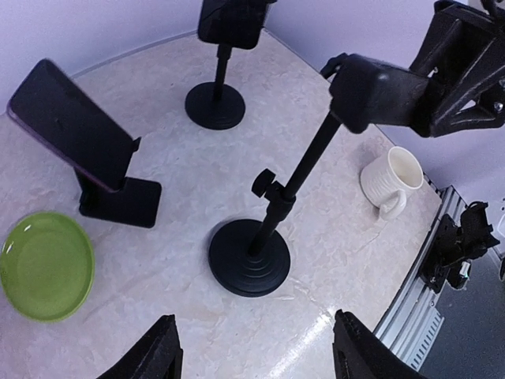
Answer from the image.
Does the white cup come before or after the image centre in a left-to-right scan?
after
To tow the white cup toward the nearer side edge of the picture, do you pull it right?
yes
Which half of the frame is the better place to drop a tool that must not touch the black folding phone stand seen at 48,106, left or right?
right
